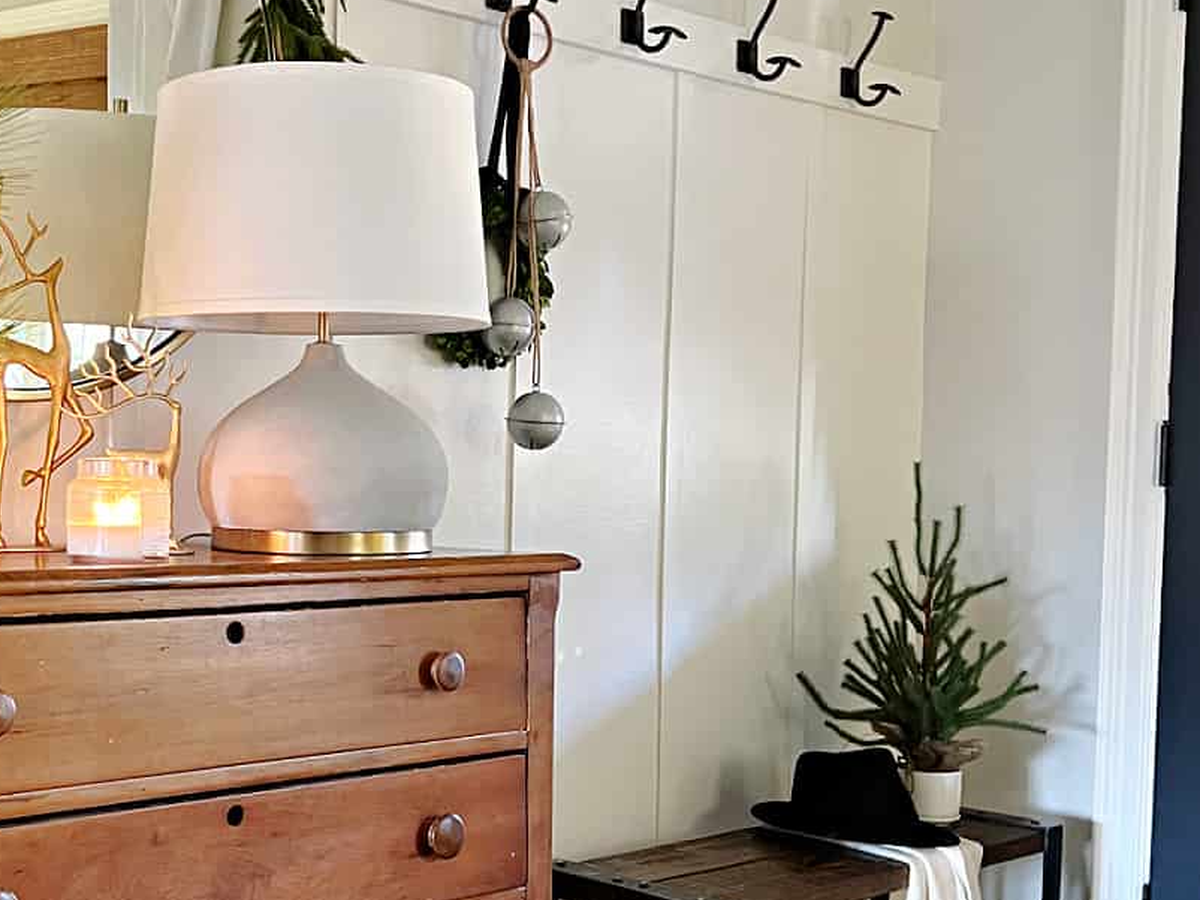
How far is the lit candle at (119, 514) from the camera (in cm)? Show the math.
Opposite edges: (118, 452), (118, 563)
Real size ≈ 12.0 cm
Size in pixels = 563 - 452 = 111 px
Focal length ≈ 1780 px
Distance from the camera = focal length * real size / size in pixels = 1780 * 12.0 / 111 = 192.4 cm
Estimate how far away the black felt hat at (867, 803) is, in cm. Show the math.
Opposite edges: (752, 815), (951, 828)
Real size ≈ 33.9 cm
Size in pixels = sqrt((951 - 752)^2 + (828 - 815)^2) = 199 px
Distance from the camera = focal length * real size / size in pixels = 1780 * 33.9 / 199 = 303.2 cm
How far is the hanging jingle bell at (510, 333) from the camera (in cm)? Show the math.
Opposite edges: (509, 295), (509, 364)
Real size ≈ 10.4 cm
Size in pixels = 364 - 295 = 69 px
Distance from the camera = focal length * real size / size in pixels = 1780 * 10.4 / 69 = 268.3 cm
